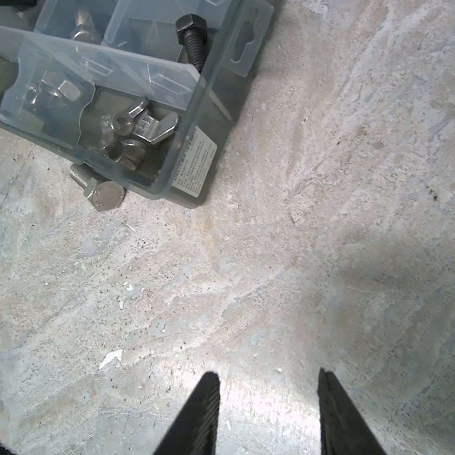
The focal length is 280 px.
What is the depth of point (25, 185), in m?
0.258
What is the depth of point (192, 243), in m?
0.191
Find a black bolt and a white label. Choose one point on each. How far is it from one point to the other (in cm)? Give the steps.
Black bolt: pixel (190, 24), depth ≈ 19.4 cm
White label: pixel (193, 170), depth ≈ 16.7 cm
Gap across the image ≈ 10.2 cm
Depth gap = 19.4 - 16.7 = 2.7 cm
Total distance = √(gap across the image² + depth gap²) = √(10.2² + 2.7²) = 10.6 cm
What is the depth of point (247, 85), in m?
0.187
